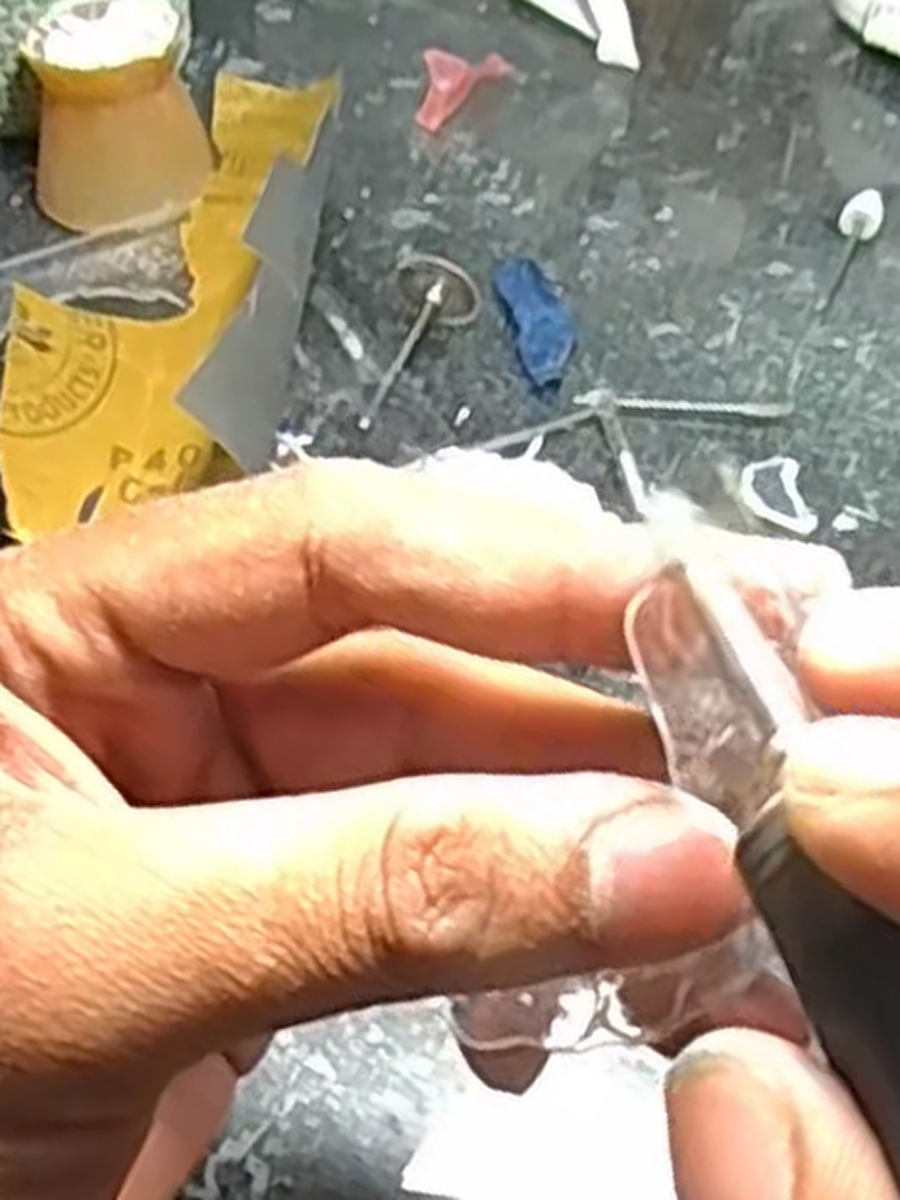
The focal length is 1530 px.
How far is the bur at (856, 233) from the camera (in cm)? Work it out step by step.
Edge pixels: (883, 195), (783, 394)
Actual size ~ 5.5 cm
Apparent size = sqrt((883 - 783)**2 + (394 - 195)**2) = 223 px
Depth = focal length * actual size / apparent size = 1530 * 5.5 / 223 = 37.7 cm
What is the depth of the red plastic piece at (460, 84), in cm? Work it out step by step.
Edge pixels: (424, 71), (514, 71)
Actual size ~ 2.6 cm
Apparent size = 514 - 424 = 90 px
Depth = focal length * actual size / apparent size = 1530 * 2.6 / 90 = 44.2 cm
